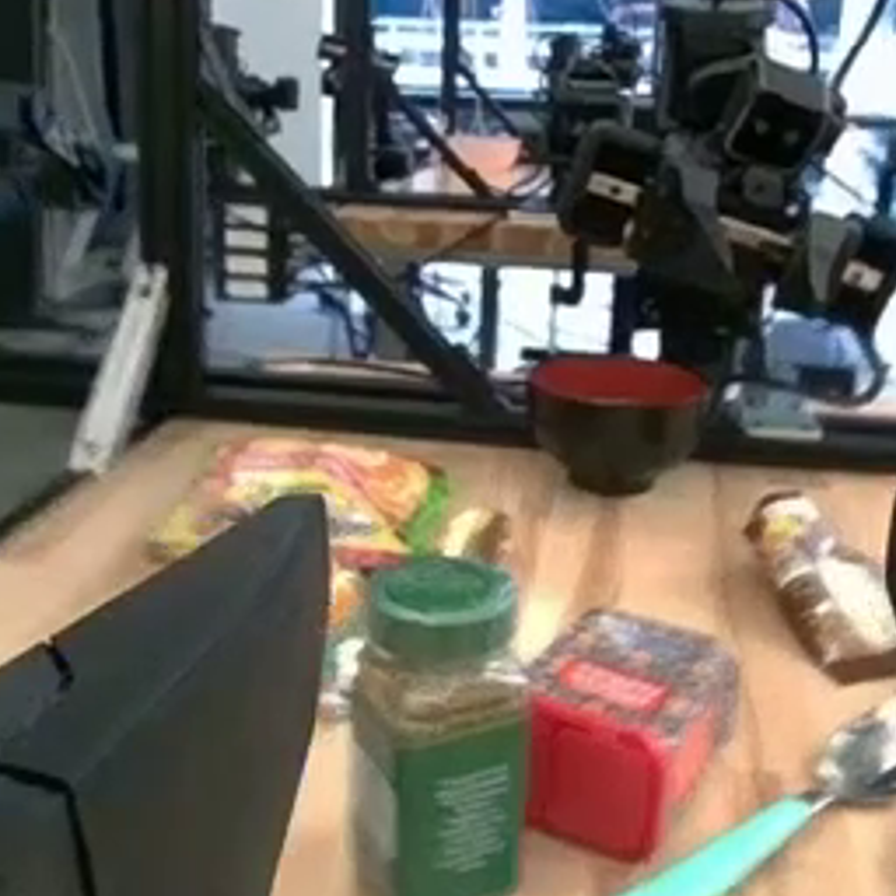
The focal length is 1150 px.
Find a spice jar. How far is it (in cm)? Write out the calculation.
Position in the image: (442, 694)
Edges: (356, 746), (524, 752)
Apparent size = √((524 − 356)² + (752 − 746)²) = 168 px
Real size ≈ 4.9 cm
Depth = focal length × real size / apparent size = 1150 × 4.9 / 168 = 33.5 cm
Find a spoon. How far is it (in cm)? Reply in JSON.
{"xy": [876, 754], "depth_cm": 41.6}
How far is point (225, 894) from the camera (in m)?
0.08
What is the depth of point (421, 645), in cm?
31.2
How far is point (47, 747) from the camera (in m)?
0.06
